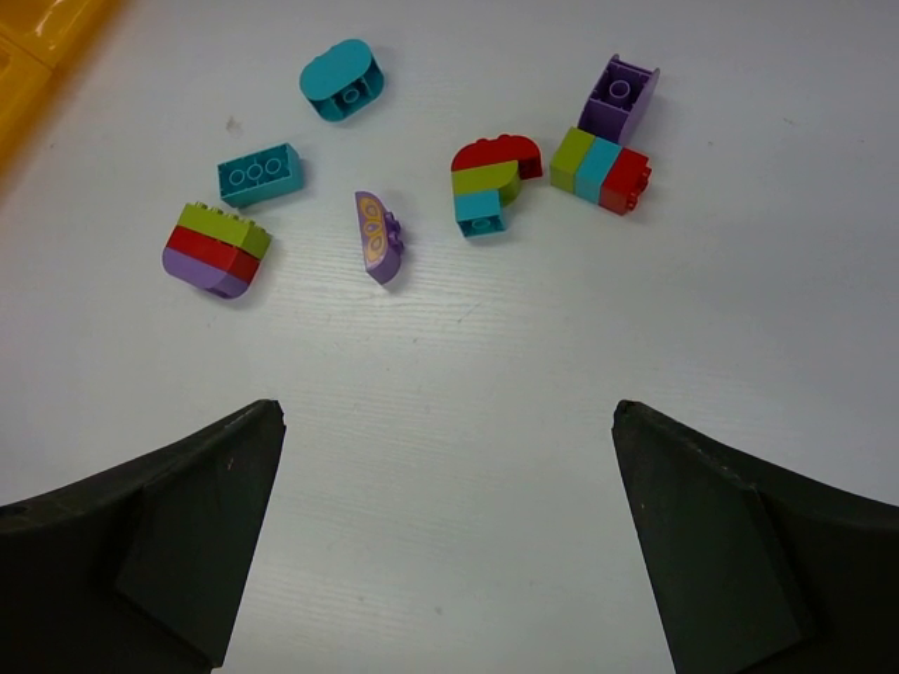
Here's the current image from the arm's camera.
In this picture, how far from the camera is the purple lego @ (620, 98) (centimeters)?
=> 36 centimeters
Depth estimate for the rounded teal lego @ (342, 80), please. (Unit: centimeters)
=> 42 centimeters
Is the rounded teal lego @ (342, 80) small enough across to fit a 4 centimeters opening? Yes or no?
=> no
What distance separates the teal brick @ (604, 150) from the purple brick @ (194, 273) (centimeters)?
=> 31 centimeters
